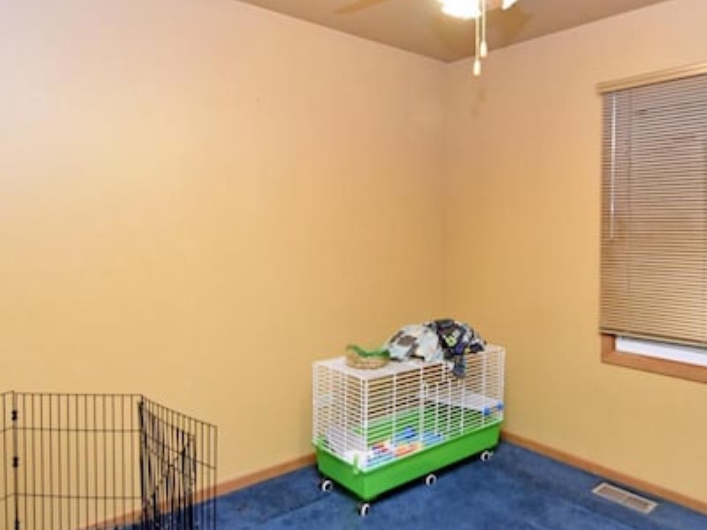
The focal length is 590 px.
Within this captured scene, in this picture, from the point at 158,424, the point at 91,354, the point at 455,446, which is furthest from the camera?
the point at 455,446

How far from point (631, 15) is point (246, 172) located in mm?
2260

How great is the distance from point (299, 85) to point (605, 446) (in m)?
2.71

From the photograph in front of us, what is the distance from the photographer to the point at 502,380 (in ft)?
12.1

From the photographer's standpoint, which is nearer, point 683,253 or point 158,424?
point 158,424

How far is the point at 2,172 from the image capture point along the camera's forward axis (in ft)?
8.41

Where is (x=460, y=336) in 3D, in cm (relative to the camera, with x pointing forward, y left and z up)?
(339, -63, -41)

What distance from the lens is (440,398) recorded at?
3.35 metres

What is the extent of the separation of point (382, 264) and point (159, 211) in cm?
147

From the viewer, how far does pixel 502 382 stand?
3669mm

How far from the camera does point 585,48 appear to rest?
3.22 m

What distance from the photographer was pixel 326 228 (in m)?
3.57

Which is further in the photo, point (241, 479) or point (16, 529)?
point (241, 479)

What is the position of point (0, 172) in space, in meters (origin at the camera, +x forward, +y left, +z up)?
(2.56, 1.44, 0.39)

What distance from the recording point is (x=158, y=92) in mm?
2907

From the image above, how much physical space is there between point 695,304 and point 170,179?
2.70 m

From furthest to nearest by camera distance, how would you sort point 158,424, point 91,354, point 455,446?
point 455,446
point 91,354
point 158,424

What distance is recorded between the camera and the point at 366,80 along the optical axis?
12.1 ft

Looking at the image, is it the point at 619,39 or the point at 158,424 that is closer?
the point at 158,424

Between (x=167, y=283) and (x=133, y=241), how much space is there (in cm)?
26

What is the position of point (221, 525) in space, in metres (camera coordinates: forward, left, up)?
(2.93, 0.61, -1.23)

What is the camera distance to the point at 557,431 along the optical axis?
3530 mm

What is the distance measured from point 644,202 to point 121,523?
121 inches
